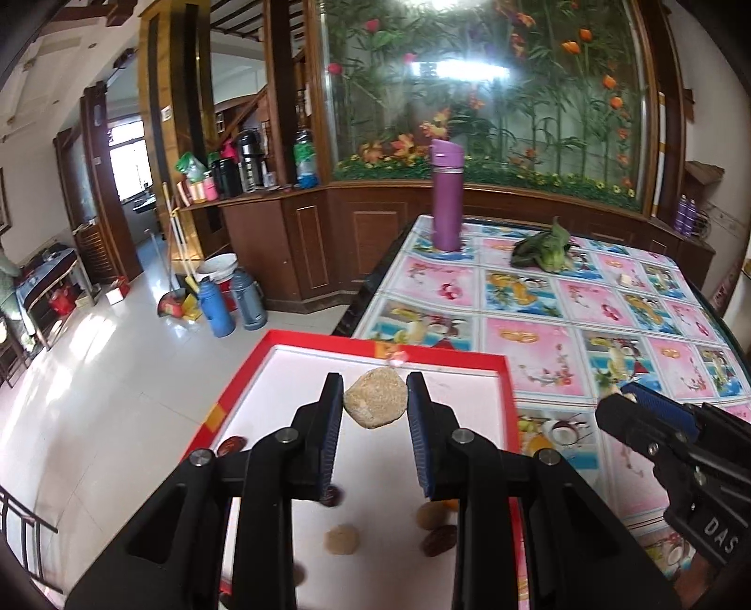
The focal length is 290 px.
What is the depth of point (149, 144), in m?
1.314
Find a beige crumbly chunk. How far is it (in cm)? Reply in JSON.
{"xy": [376, 399], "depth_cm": 11.0}
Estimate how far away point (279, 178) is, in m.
1.398
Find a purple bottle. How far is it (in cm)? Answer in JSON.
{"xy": [447, 155], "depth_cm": 45.6}
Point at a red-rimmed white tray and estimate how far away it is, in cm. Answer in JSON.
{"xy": [282, 376], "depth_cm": 29.2}
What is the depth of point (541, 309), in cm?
38.2
